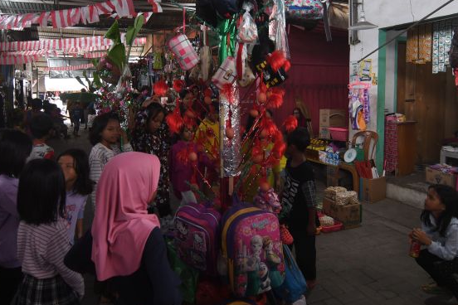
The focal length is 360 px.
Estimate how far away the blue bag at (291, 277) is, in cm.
227.1
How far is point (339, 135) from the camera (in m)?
6.578
